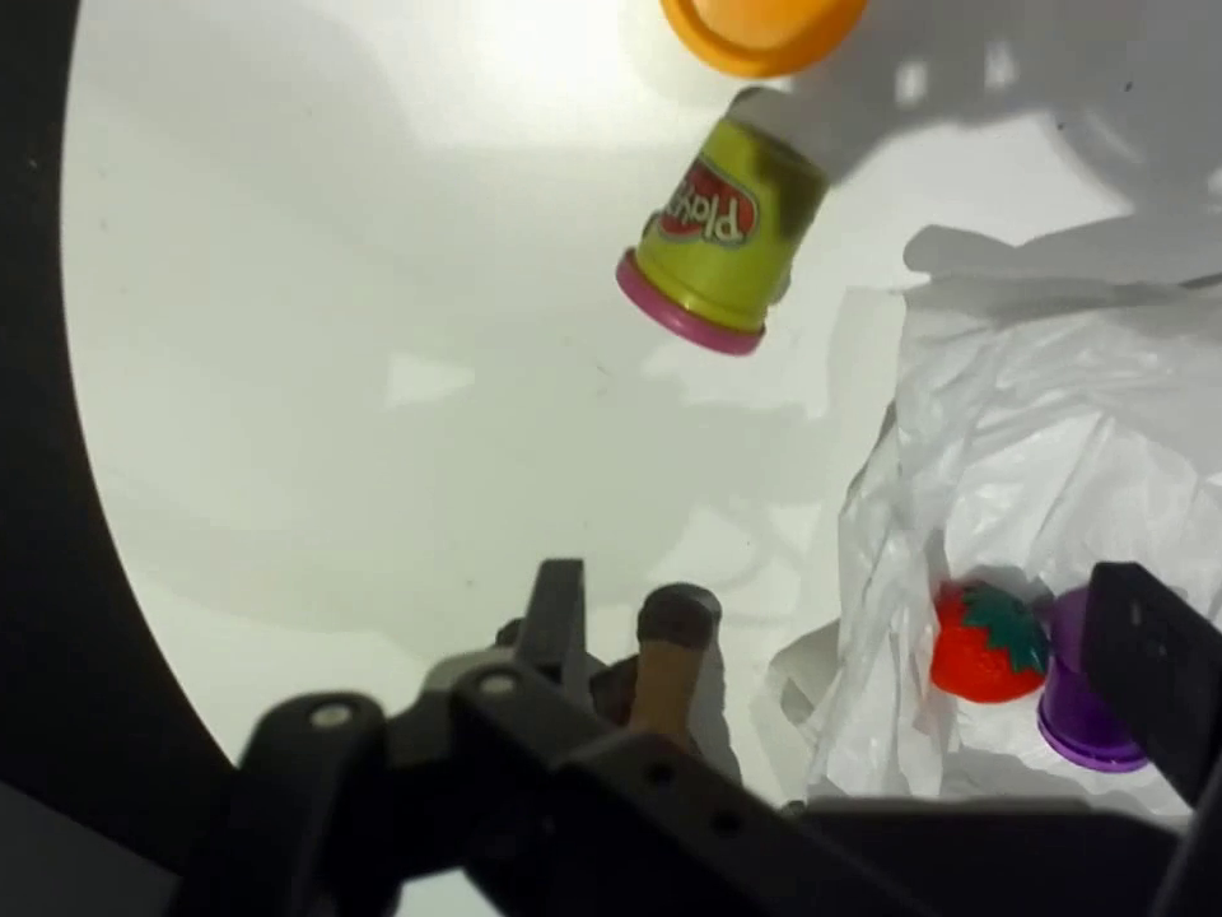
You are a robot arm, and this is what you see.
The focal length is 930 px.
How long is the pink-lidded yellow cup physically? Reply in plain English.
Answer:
Somewhere around 6.0 cm.
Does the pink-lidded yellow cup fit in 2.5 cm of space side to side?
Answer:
Nope
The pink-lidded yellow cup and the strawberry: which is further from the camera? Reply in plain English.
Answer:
The strawberry is farther.
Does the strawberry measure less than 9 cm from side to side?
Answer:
Yep
